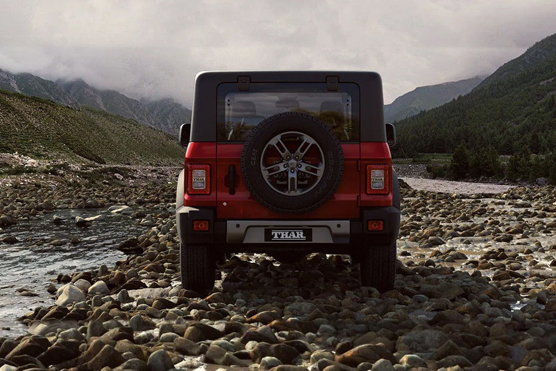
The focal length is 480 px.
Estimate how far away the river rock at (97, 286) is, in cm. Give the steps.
Edge pixels: (87, 291), (109, 290)
True size ~ 29.4 cm
Apparent size = sqrt((109 - 87)**2 + (291 - 290)**2) = 22 px
Distance from the camera = focal length * true size / apparent size = 480 * 29.4 / 22 = 641.5 cm
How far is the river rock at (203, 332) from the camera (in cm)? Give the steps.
Edge pixels: (183, 336), (222, 332)
True size ~ 36.2 cm
Apparent size = sqrt((222 - 183)**2 + (336 - 332)**2) = 39 px
Distance from the camera = focal length * true size / apparent size = 480 * 36.2 / 39 = 445.5 cm
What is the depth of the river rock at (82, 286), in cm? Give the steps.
Edge pixels: (74, 282), (87, 292)
True size ~ 24.0 cm
Apparent size = sqrt((87 - 74)**2 + (292 - 282)**2) = 16 px
Distance from the camera = focal length * true size / apparent size = 480 * 24.0 / 16 = 720.0 cm
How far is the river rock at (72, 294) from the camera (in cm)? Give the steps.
Edge pixels: (55, 303), (85, 296)
True size ~ 39.9 cm
Apparent size = sqrt((85 - 55)**2 + (303 - 296)**2) = 31 px
Distance from the camera = focal length * true size / apparent size = 480 * 39.9 / 31 = 617.8 cm
